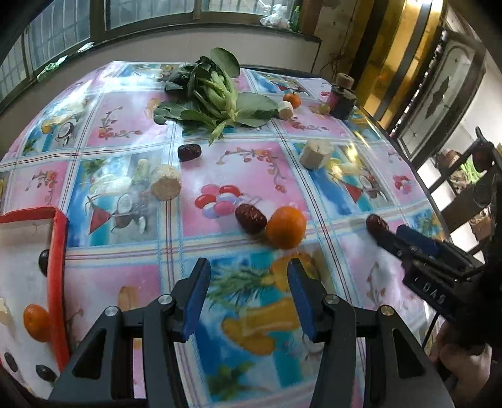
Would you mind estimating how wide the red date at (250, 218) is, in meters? Maybe 0.029 meters.
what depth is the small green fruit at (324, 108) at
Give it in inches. Estimated at 11.9 inches.
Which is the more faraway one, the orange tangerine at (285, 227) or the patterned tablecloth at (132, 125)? The patterned tablecloth is deeper.
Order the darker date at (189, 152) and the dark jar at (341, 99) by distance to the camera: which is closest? The darker date is closer.
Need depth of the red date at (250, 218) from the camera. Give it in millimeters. I'd say 157 millimeters.
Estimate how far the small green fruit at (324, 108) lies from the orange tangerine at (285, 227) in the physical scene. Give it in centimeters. Around 28.2 centimeters.
